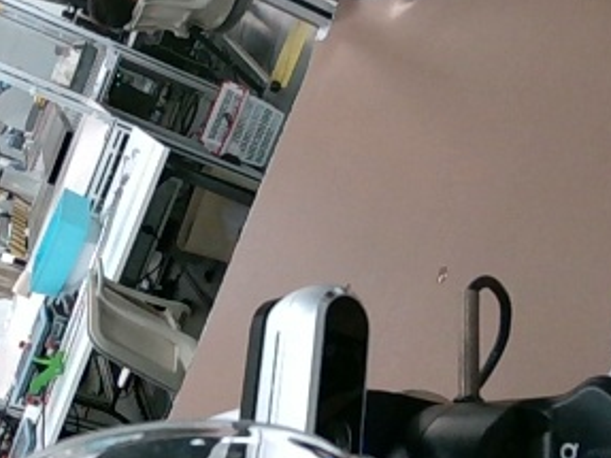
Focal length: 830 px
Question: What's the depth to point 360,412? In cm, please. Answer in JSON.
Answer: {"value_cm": 27}

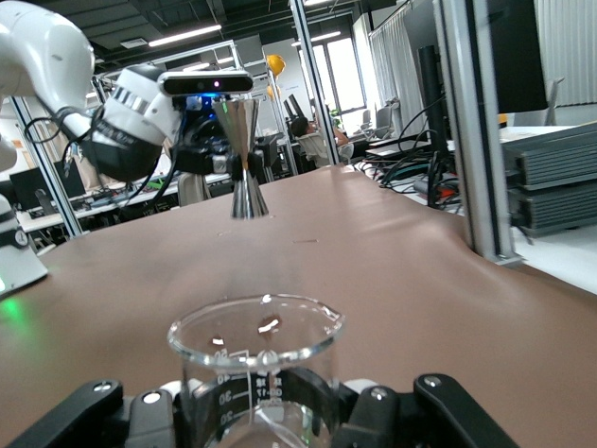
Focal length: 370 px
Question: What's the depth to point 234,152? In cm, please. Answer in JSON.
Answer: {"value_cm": 39}

